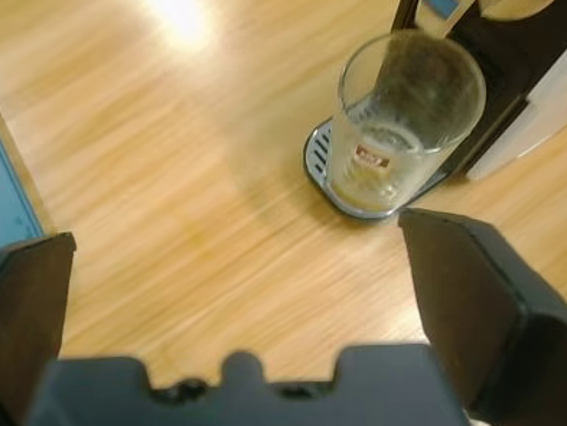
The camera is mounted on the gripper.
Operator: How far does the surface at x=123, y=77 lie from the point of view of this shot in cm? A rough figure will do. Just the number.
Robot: 36
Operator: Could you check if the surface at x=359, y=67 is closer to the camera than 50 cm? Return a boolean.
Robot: True
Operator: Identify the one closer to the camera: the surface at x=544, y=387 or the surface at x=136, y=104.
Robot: surface at x=544, y=387
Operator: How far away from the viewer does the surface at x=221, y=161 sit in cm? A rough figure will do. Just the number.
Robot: 33
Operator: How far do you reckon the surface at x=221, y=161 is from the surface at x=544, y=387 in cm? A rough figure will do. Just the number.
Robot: 28
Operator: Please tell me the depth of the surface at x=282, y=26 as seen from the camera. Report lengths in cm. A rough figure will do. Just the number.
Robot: 38
